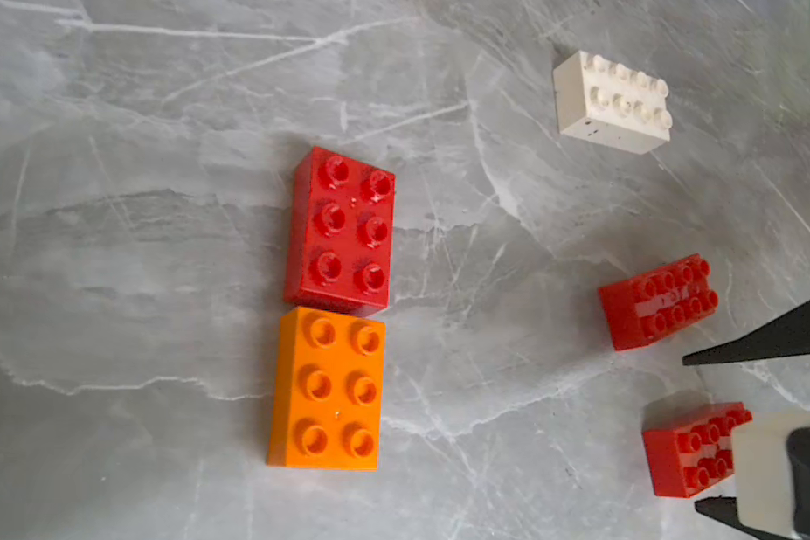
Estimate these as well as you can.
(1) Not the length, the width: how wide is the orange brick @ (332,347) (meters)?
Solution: ~0.034 m
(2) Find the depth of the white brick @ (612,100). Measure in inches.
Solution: ~11.5 in
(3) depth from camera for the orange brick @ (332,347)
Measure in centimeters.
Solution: ~19.0 cm
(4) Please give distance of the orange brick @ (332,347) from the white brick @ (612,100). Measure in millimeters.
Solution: ~195 mm
